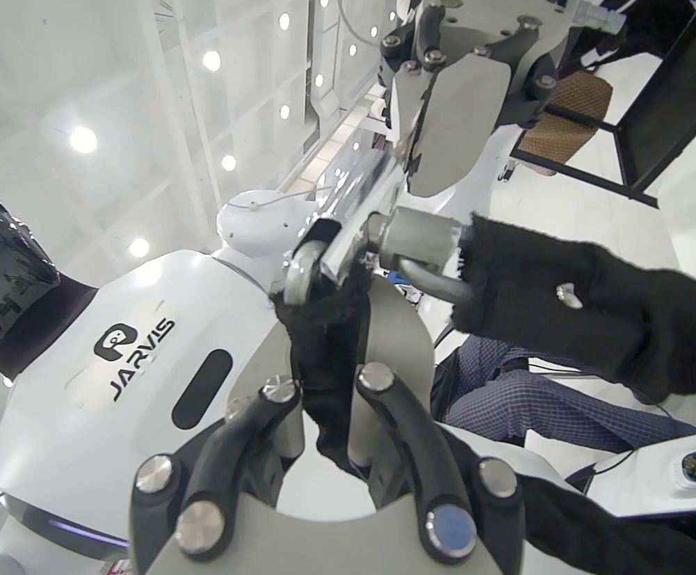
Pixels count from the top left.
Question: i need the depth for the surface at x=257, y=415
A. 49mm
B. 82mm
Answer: B.

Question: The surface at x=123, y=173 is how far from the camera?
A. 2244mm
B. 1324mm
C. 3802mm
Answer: C.

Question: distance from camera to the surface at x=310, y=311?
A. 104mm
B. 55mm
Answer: A.

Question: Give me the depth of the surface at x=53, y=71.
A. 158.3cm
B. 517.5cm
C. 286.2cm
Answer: C.

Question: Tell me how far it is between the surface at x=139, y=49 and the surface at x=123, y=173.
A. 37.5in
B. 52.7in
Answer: B.

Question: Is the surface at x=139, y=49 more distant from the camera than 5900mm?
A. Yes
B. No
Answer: B.

